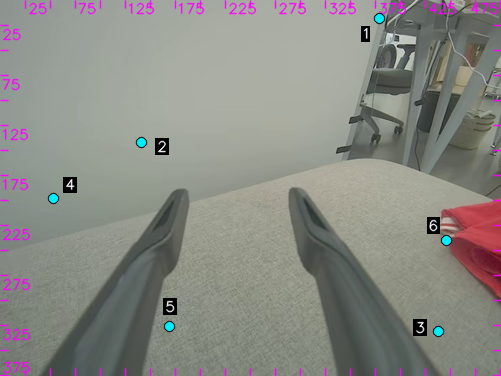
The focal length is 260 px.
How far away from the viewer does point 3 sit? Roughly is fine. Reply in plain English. It's about 210 mm away.
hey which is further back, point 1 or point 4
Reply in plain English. Point 1 is further.
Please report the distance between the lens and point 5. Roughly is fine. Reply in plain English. Somewhere near 187 mm.
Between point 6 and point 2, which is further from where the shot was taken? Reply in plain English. Point 2 is deeper.
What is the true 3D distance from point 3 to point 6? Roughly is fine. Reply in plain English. About 149 mm.
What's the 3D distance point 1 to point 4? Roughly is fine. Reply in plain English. Looks like 857 mm.
